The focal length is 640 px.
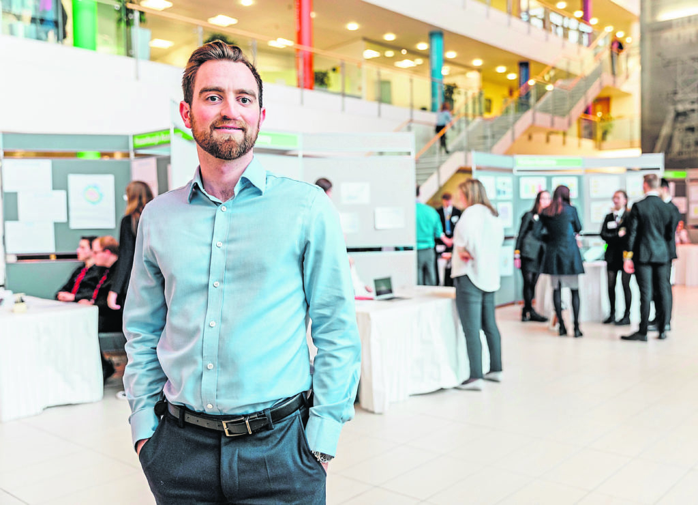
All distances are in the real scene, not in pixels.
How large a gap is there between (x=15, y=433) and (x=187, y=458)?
3241mm

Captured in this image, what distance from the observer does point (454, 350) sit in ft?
16.6

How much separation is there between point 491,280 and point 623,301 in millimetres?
4072

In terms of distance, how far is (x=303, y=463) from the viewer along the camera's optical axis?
57.1 inches

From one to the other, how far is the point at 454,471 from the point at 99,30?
7.54 m

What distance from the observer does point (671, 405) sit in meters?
4.46

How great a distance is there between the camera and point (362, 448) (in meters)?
3.73

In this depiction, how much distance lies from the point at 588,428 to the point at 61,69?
7.31 meters

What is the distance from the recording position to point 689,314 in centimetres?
852

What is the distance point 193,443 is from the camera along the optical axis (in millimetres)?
1463

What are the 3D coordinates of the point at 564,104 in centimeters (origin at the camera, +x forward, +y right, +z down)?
(1617, 545, -375)

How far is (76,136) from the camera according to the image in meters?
6.14

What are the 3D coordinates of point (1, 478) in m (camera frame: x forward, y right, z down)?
(3.35, -1.82, 1.18)

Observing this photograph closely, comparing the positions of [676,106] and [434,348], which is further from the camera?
[676,106]

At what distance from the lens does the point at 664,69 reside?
12.2 m

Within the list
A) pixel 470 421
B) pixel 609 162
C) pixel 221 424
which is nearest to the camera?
pixel 221 424

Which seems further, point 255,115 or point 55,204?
point 55,204

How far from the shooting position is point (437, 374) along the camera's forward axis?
16.1 ft

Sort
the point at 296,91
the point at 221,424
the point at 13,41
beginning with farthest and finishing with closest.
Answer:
the point at 296,91, the point at 13,41, the point at 221,424

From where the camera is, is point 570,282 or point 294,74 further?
point 294,74

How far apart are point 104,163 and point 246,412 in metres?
5.39

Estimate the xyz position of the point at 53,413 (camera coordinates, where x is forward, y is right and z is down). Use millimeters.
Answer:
(4539, -2095, 1138)

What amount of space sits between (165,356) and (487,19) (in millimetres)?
17273
